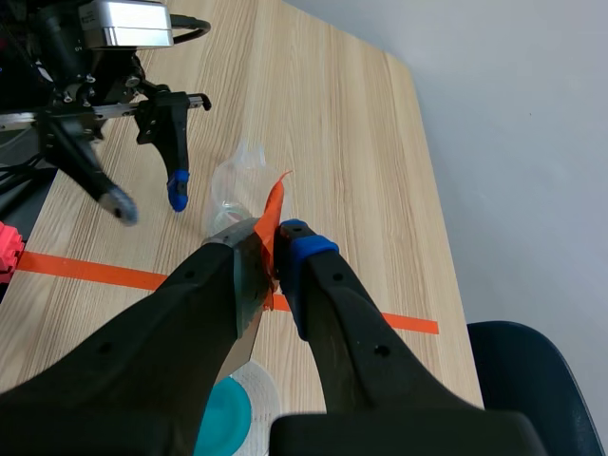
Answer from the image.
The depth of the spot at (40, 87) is 25.8 centimetres.
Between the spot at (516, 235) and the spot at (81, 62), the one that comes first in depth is the spot at (81, 62).
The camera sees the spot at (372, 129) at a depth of 72.6 centimetres.
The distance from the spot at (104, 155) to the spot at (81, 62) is 22.3 centimetres.
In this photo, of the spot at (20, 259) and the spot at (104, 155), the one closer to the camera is the spot at (20, 259).
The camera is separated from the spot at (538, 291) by 107.4 centimetres.
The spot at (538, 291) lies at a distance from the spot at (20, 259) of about 120.0 centimetres.
